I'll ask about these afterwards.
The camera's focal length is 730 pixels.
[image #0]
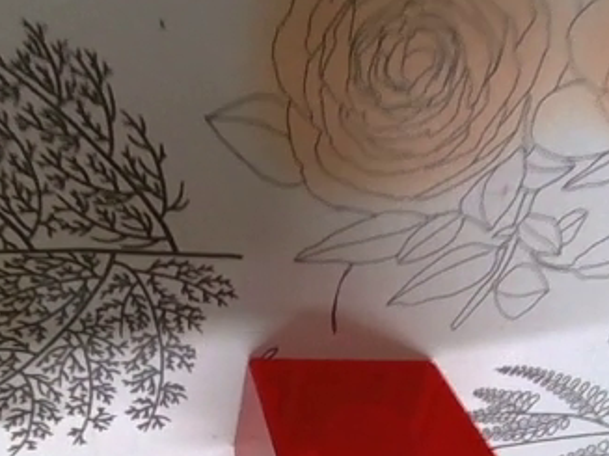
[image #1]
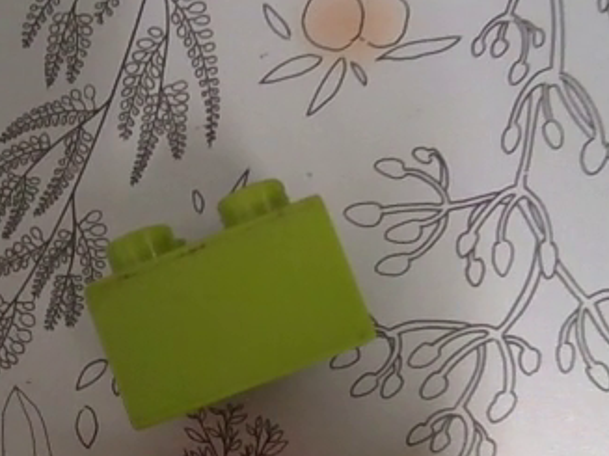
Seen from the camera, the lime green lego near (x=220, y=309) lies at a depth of 3.4 inches.
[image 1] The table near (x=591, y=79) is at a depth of 4.9 inches.
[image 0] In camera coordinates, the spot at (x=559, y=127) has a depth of 4.3 inches.
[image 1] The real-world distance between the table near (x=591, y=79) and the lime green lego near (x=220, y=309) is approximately 3.0 inches.
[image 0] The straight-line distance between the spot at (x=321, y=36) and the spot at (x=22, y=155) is 1.6 inches.
